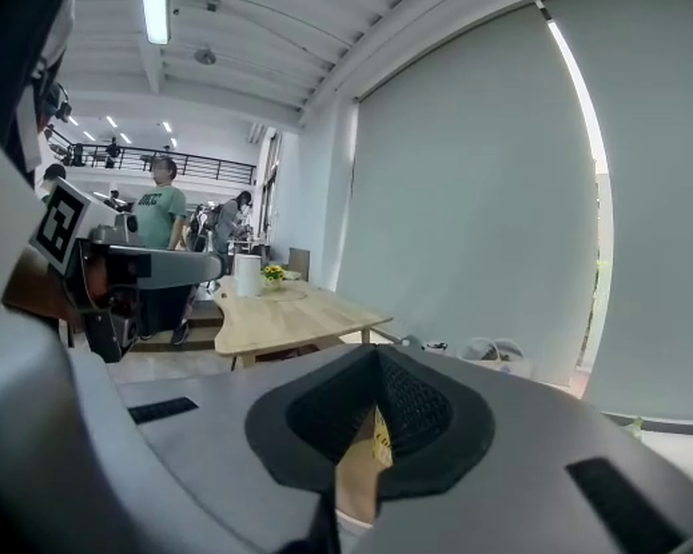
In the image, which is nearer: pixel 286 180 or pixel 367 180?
pixel 367 180

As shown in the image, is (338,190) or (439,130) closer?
(439,130)

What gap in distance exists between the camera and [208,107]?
1783mm

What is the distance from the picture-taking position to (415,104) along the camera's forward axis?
105.6 cm

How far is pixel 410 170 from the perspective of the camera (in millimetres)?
1169

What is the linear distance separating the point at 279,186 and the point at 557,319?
3.81 metres

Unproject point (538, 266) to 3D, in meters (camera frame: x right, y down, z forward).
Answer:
(0.806, -0.019, 0.637)

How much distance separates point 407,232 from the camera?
1.24 m

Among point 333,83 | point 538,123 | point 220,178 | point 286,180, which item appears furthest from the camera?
point 220,178

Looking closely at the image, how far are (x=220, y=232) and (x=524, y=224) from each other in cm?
333.0

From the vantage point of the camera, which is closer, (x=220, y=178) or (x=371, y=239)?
(x=371, y=239)

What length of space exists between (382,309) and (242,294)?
0.96 m

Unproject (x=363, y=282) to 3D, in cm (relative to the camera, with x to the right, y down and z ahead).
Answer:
(14.1, 4.5, 166.7)

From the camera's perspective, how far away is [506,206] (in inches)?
28.25

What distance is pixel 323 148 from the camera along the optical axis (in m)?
1.78

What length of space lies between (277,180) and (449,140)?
11.007 ft

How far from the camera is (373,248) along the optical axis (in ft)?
5.08

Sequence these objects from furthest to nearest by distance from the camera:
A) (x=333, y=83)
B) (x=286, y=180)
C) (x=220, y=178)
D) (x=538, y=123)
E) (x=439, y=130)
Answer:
(x=220, y=178)
(x=286, y=180)
(x=333, y=83)
(x=439, y=130)
(x=538, y=123)

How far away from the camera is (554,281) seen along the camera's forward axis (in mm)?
586

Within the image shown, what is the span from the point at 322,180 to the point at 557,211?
5.888 ft

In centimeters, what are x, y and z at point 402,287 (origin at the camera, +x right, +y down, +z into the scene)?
(36.9, 7.6, 131.7)

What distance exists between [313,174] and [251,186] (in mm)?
6050

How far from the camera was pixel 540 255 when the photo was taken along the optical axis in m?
0.63
